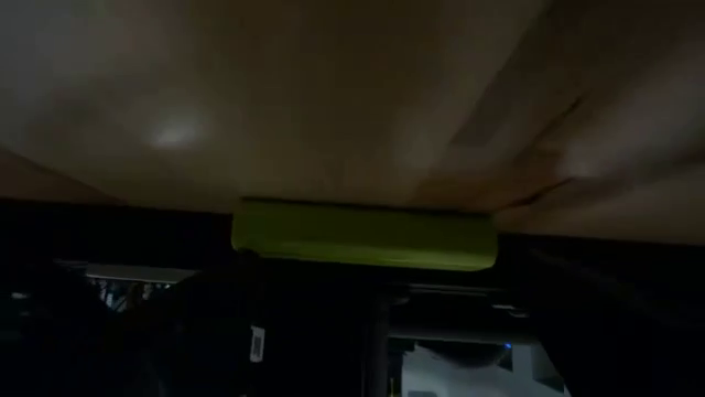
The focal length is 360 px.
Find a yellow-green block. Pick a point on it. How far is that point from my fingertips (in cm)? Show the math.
Where the fingertips would meet: at (387, 264), depth ≈ 11.0 cm
Yellow-green block: at (364, 234), depth ≈ 10.5 cm
Forward = object depth − fingertip depth = 10.5 − 11.0 = -0.5 cm
Right of the fingertips ≈ -0.7 cm
Down from the fingertips ≈ -1.0 cm
Total distance = √(forward² + right² + down²) = √((-0.5)² + (-0.7)² + (-1.0)²) = 1.3 cm
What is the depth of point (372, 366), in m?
0.127
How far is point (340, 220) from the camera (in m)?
0.105
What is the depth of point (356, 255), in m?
0.106
